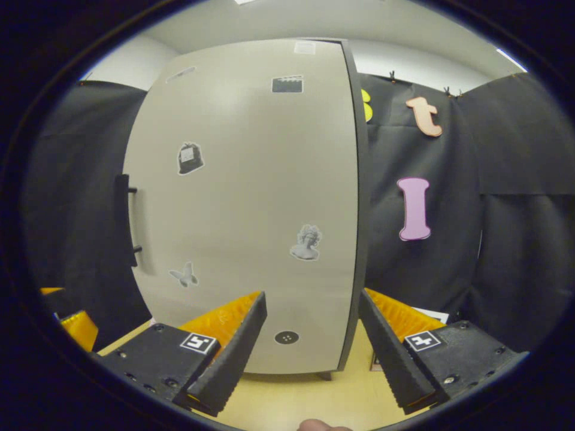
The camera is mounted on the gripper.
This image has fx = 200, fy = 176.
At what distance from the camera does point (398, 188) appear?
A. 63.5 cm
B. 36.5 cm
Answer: A
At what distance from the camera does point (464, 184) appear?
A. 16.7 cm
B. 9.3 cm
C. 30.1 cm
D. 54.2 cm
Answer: D
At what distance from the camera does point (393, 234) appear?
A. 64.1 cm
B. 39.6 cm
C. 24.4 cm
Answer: A
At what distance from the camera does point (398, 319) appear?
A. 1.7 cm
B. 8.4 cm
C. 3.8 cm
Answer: B
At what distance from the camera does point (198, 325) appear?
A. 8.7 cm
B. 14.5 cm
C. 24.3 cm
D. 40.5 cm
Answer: A
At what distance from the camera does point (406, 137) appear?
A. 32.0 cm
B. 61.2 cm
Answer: B
